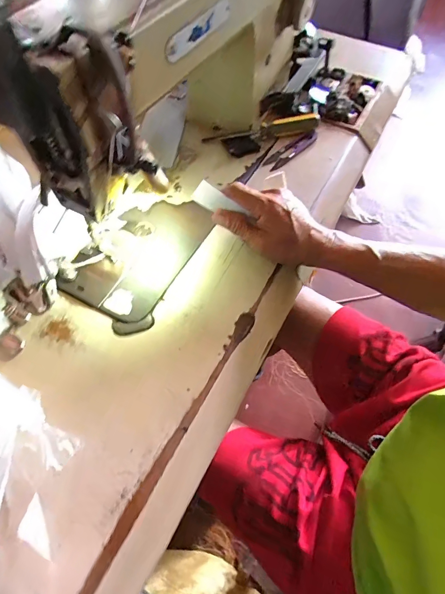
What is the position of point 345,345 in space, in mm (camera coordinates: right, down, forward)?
(185, 72, 538)

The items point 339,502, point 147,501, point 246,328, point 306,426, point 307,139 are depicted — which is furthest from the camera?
point 306,426

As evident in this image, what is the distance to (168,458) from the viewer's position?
1.019ft

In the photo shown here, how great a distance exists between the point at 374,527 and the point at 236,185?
379mm

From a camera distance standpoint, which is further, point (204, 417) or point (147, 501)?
point (204, 417)

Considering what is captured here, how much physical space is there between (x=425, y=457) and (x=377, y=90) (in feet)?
1.84

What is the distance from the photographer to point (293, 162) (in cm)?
50.4

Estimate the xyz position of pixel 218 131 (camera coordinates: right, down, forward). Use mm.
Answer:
(-5, -247, 537)

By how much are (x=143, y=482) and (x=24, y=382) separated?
0.481ft

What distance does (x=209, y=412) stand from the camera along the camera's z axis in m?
0.34

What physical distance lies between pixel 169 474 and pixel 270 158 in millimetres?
425

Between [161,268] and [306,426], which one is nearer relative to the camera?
[161,268]

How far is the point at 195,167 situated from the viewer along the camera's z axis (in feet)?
1.63

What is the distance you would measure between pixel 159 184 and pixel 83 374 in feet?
0.63

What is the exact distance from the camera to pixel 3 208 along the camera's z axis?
1.340 feet

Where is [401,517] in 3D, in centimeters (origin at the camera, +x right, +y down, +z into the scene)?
(17.1, 21.0, 34.2)

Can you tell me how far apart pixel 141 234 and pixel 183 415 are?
0.22 meters

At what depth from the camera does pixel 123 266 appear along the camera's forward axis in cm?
41.5

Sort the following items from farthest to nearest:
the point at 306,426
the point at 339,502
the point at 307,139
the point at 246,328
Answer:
the point at 306,426, the point at 307,139, the point at 339,502, the point at 246,328

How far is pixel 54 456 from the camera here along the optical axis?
0.978ft

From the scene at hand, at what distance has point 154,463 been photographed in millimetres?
307

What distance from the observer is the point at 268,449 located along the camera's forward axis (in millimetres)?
496

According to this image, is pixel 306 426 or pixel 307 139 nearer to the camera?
pixel 307 139
